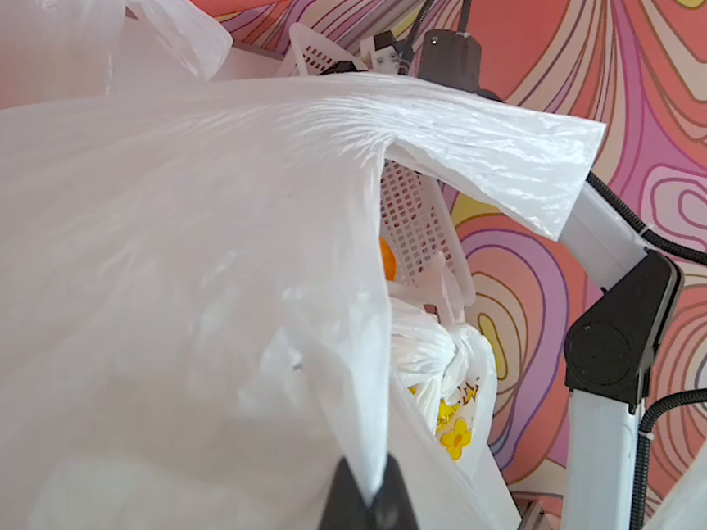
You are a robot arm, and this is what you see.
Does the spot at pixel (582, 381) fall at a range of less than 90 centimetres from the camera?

Yes.

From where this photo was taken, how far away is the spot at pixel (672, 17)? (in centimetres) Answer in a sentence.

The distance between the lens and the spot at pixel (672, 17) is 67.9 centimetres.

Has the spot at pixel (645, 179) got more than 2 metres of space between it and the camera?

No.

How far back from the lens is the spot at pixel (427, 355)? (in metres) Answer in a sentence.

The spot at pixel (427, 355) is at a depth of 0.445 metres.

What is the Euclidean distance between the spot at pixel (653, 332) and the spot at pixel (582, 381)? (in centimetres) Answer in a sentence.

The spot at pixel (582, 381) lies at a distance from the spot at pixel (653, 332) of about 7.4 centimetres.

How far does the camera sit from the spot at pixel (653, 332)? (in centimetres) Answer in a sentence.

The distance between the lens and the spot at pixel (653, 332) is 49.0 centimetres.

